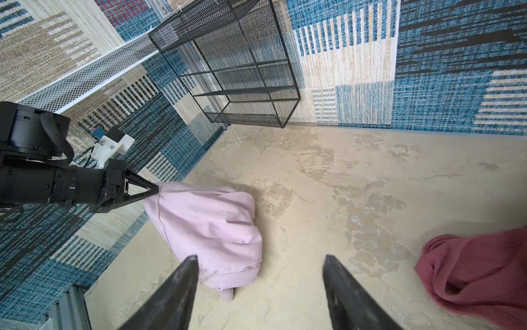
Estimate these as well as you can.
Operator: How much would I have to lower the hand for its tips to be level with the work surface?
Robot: 27.0 centimetres.
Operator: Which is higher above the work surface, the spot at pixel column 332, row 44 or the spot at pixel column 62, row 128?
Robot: The spot at pixel column 62, row 128.
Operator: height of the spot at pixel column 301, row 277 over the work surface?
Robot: 0.0 centimetres.
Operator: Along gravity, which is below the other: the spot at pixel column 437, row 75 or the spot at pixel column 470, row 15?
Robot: The spot at pixel column 437, row 75.
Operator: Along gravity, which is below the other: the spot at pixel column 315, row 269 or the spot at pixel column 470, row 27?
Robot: The spot at pixel column 315, row 269.
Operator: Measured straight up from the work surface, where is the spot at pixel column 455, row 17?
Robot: 19.5 centimetres.
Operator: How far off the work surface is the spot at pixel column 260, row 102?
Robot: 8.2 centimetres.
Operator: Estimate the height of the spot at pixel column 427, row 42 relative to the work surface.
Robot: 16.6 centimetres.
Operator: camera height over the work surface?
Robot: 36.3 centimetres.
